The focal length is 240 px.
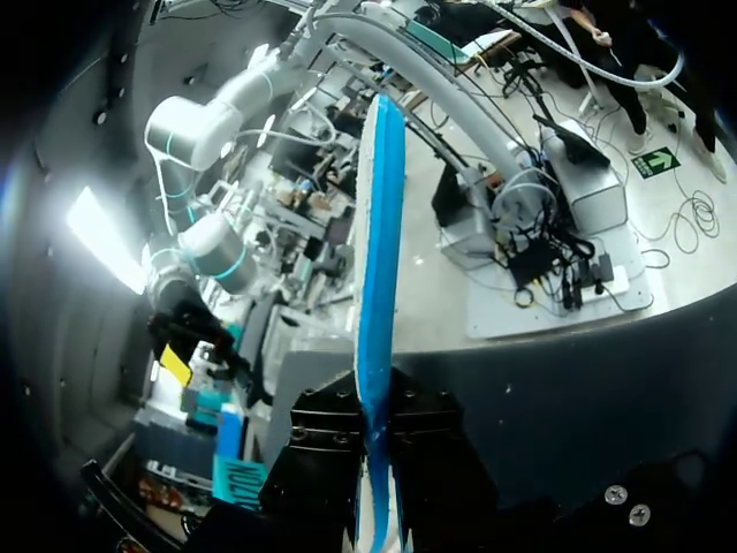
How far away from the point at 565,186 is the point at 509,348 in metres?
0.742

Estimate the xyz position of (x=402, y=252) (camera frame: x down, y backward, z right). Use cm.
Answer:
(-22.5, -176.0, 19.8)

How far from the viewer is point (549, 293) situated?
2.368 ft

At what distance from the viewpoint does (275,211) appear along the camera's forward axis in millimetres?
1948

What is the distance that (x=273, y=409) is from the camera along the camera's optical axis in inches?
24.29

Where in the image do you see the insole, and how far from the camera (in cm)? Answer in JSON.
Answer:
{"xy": [379, 265], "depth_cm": 7.0}

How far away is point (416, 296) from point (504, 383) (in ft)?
4.181

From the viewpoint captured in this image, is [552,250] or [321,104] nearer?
[552,250]

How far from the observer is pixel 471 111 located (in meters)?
0.550

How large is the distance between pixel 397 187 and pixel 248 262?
47.0cm

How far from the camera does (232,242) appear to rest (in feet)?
1.316

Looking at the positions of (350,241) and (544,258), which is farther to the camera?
(350,241)

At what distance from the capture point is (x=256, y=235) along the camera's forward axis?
3.339 m

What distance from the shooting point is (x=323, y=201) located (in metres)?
2.652

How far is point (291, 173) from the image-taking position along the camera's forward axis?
205.5 cm

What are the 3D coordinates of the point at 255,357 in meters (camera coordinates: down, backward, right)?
(0.399, -1.162, -0.649)

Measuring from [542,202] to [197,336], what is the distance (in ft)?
3.410

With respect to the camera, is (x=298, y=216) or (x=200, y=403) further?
(x=298, y=216)
